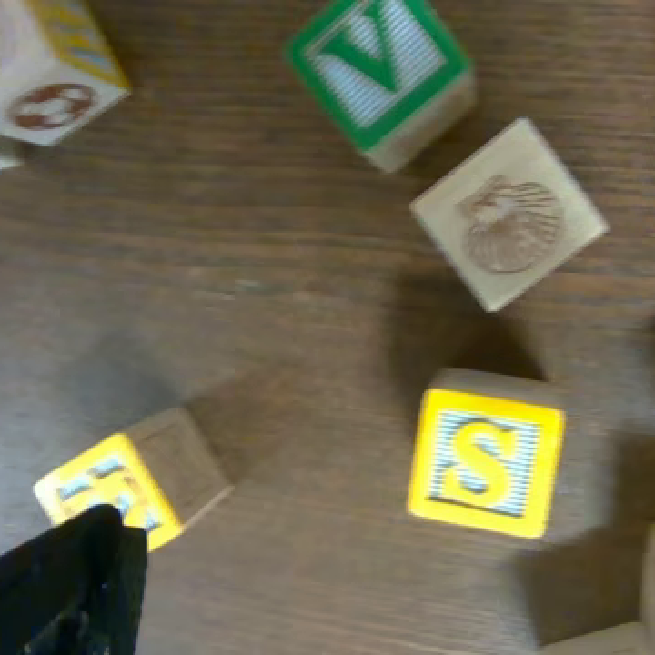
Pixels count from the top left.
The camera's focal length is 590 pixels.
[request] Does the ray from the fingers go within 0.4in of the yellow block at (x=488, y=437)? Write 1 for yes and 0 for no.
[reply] 0
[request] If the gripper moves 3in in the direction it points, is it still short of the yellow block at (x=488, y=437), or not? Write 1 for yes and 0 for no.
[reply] 0
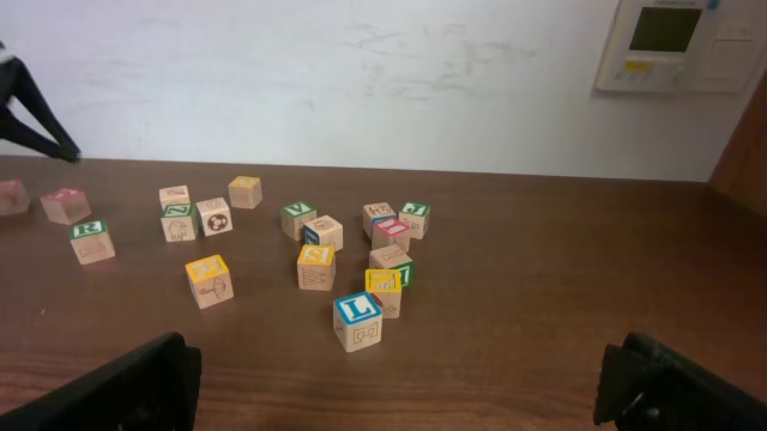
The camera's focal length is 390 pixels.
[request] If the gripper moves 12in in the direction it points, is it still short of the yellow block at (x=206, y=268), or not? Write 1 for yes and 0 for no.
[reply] 0
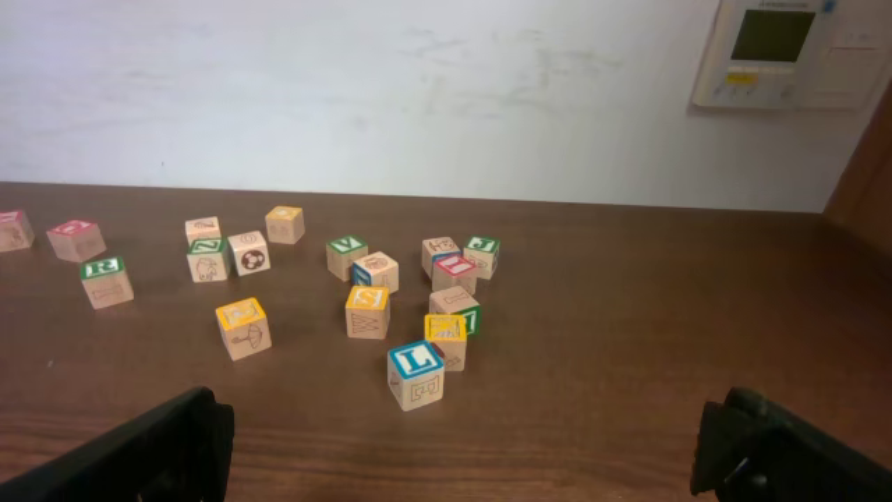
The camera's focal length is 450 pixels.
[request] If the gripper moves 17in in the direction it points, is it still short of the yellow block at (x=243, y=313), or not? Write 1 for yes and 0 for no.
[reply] 0
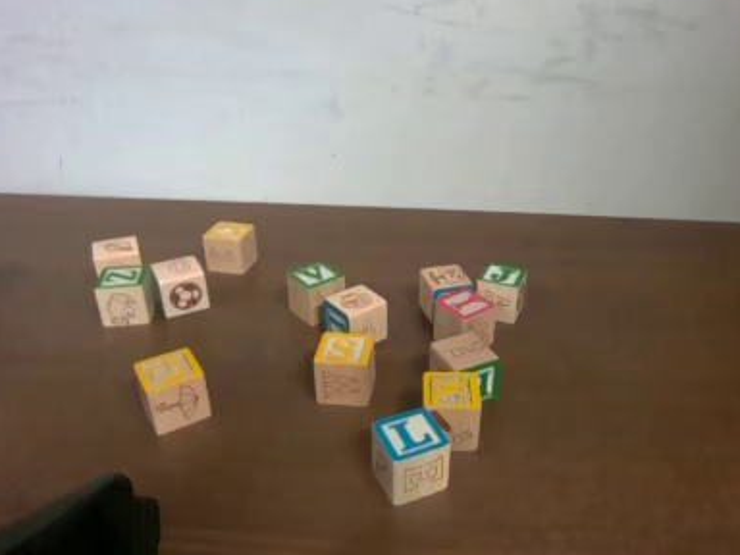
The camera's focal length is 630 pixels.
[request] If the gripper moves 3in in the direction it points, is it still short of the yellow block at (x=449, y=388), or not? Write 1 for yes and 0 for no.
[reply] 1
